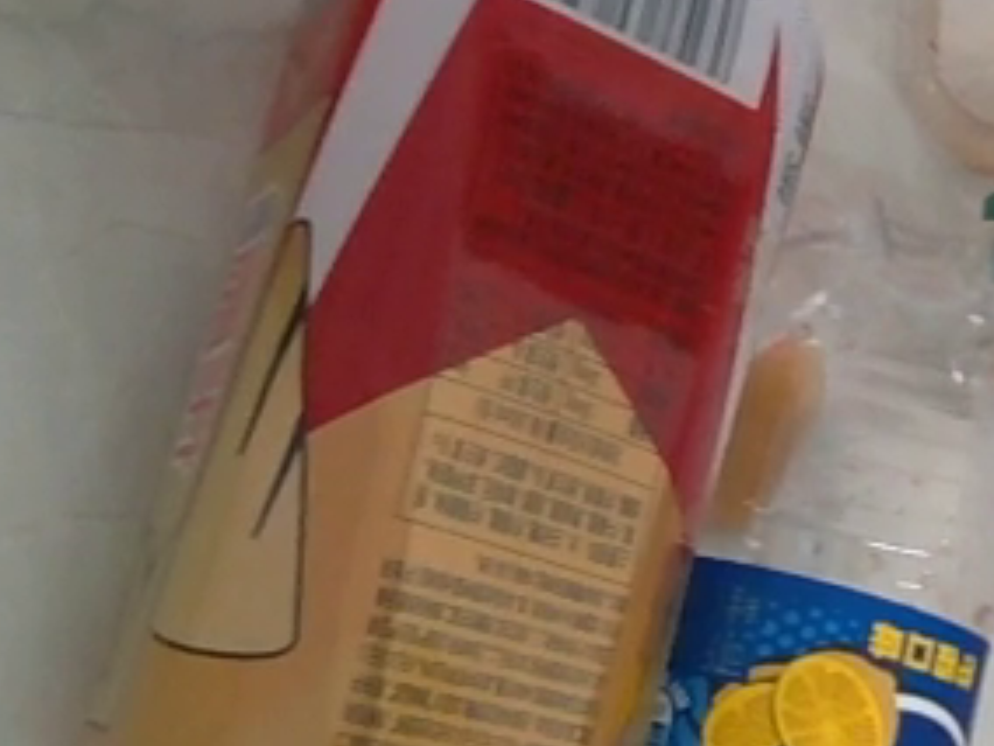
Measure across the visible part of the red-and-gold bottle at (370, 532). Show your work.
Physical span ~ 6.1 cm
Edge pixels: (178, 472), (666, 625)
Span in pixels = sqrt((666 - 178)**2 + (625 - 472)**2) = 511 px
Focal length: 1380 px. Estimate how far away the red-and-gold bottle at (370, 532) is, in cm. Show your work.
Depth = focal length * physical span / span in pixels = 1380 * 6.1 / 511 = 16.5 cm
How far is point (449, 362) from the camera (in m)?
0.15
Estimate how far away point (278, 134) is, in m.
0.18
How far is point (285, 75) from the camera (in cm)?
19.3
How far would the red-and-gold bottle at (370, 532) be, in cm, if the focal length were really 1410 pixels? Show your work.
Depth = focal length * physical span / span in pixels = 1410 * 6.1 / 511 = 16.8 cm
